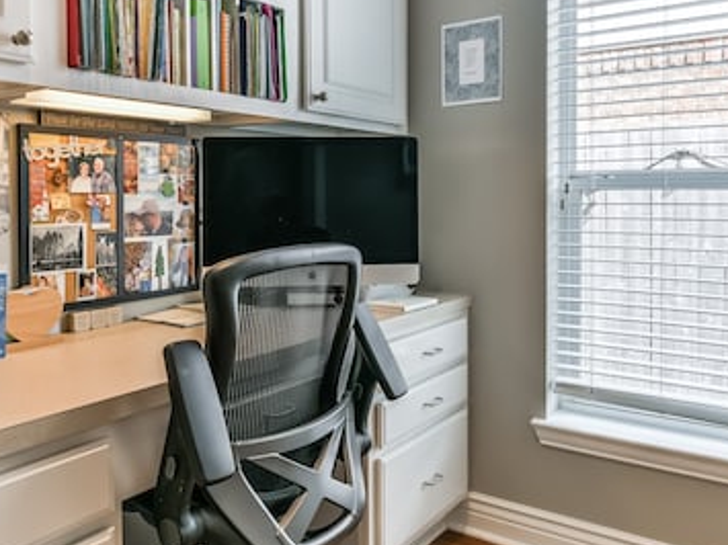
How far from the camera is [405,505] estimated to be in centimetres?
204

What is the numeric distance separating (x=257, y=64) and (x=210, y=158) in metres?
0.37

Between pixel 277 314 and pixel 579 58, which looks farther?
pixel 579 58

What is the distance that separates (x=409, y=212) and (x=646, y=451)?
1010 mm

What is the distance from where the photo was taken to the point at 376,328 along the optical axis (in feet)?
5.24

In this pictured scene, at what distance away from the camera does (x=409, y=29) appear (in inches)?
95.2

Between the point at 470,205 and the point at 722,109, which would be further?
the point at 470,205

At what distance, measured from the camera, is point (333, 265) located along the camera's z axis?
4.49 ft

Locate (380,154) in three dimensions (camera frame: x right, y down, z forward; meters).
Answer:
(0.05, -0.39, 2.16)

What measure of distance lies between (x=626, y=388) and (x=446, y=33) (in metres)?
1.33

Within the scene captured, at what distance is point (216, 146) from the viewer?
201 cm

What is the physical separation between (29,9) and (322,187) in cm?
105

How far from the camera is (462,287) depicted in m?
2.43

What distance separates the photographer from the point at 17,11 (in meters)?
1.21

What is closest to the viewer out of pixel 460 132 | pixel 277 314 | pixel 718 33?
pixel 277 314

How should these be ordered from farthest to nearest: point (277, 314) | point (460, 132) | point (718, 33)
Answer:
1. point (460, 132)
2. point (718, 33)
3. point (277, 314)

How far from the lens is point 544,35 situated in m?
2.16

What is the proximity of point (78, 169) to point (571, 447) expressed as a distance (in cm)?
172

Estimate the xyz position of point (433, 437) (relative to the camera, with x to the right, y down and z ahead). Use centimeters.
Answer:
(21, 51, 219)

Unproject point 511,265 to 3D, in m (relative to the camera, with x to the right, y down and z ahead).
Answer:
(0.49, -0.03, 2.32)

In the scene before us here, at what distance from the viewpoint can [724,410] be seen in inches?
81.6

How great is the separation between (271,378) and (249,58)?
2.92ft
